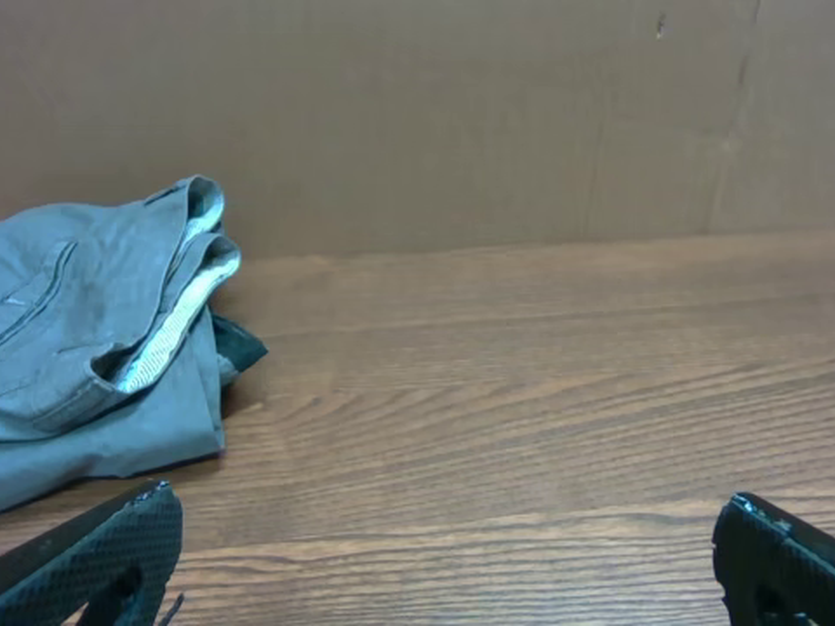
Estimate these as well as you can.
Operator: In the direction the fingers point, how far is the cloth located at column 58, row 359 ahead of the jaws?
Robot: Still 0.204 m.
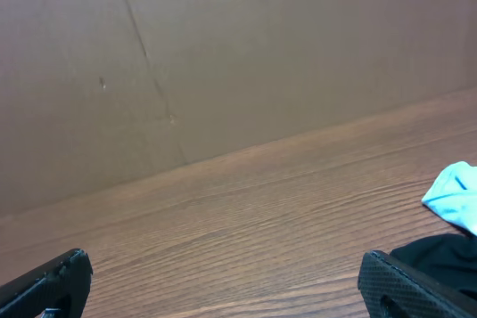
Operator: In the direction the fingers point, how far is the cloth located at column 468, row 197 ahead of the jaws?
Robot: Still 0.184 m.
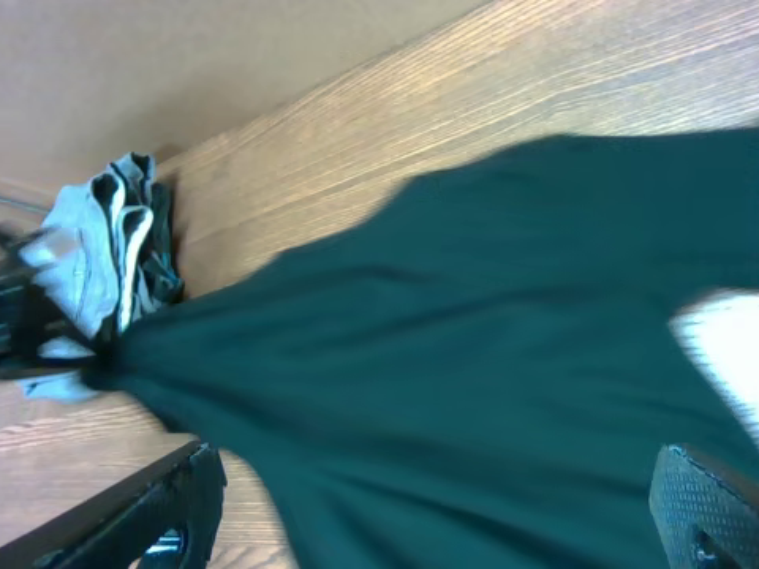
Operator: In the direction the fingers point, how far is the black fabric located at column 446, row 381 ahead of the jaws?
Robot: Still 0.298 m.
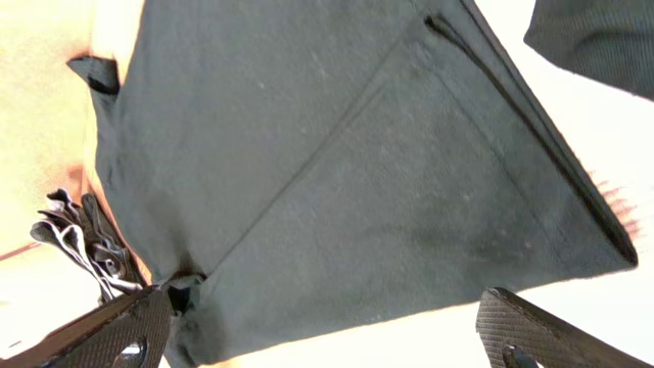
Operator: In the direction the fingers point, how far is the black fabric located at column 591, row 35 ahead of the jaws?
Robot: Still 0.051 m.
